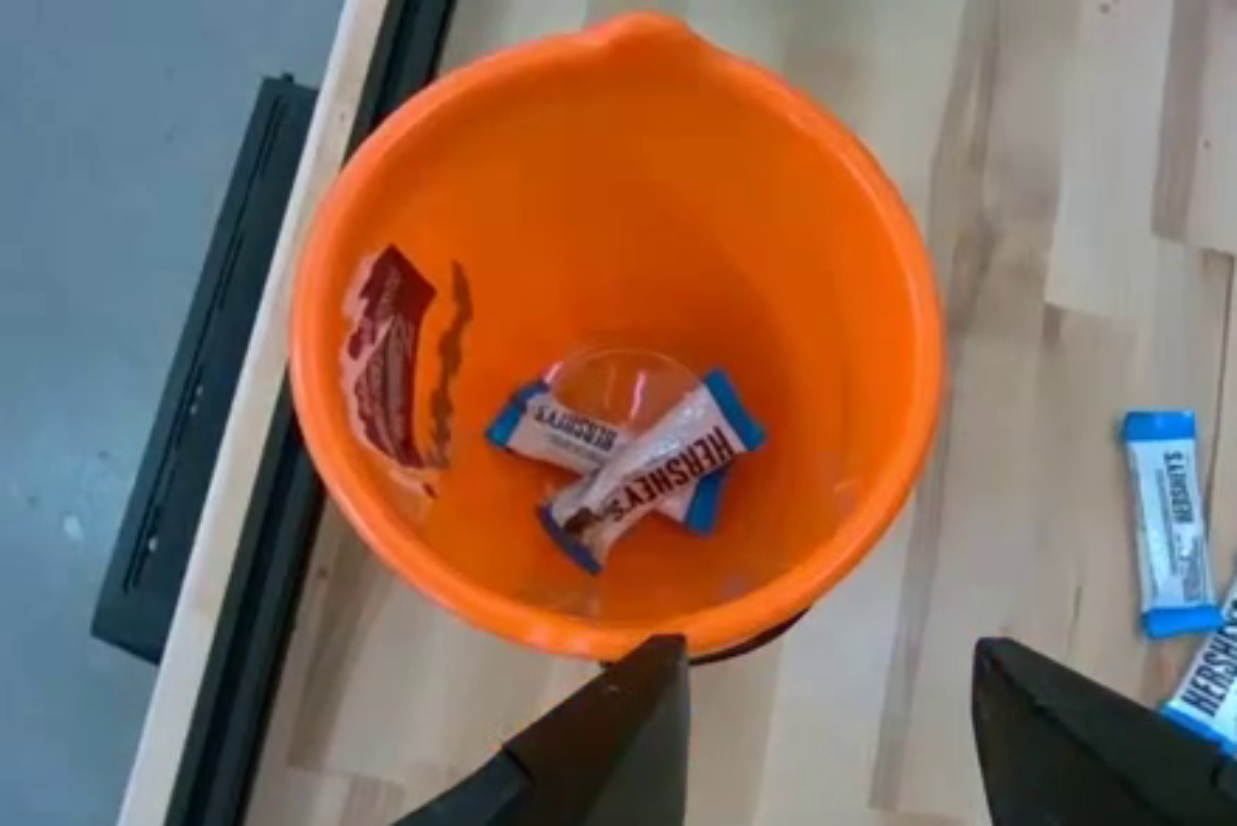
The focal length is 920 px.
Can I get the width of the orange pail at pixel (615, 195)?
(A) 13.1 inches
(B) 26.1 inches
(C) 6.5 inches
C
